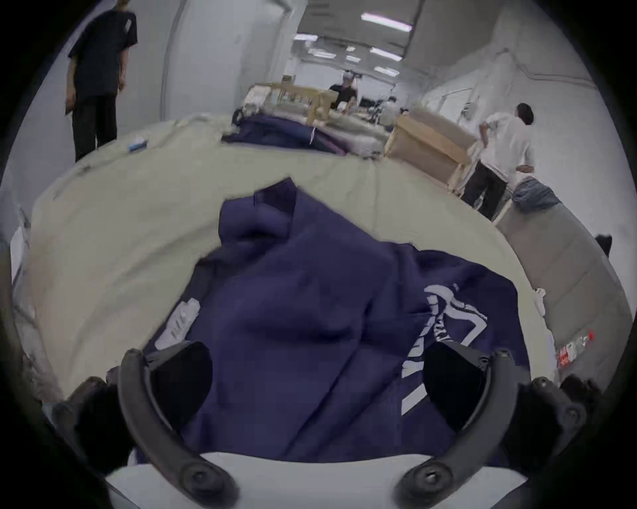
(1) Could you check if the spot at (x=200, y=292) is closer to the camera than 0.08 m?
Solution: no
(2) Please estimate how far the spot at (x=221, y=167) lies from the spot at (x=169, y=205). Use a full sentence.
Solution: A string stretched from the spot at (x=221, y=167) to the spot at (x=169, y=205) would measure 0.144 m.
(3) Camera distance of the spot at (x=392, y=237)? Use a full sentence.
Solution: Looking through the camera, the spot at (x=392, y=237) is about 0.312 m away.
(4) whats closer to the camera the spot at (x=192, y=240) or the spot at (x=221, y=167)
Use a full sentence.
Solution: Of the spot at (x=192, y=240) and the spot at (x=221, y=167), the lower depth value goes to the spot at (x=192, y=240).
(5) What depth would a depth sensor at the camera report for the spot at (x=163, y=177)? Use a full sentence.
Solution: The range from the camera to the spot at (x=163, y=177) is 0.259 m.
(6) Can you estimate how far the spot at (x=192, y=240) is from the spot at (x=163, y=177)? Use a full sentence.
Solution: The distance from the spot at (x=163, y=177) to the spot at (x=192, y=240) is 0.203 m.
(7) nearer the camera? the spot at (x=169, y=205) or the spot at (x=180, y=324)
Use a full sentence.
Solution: For the spot at (x=169, y=205) versus the spot at (x=180, y=324), closer to the camera is the spot at (x=180, y=324).
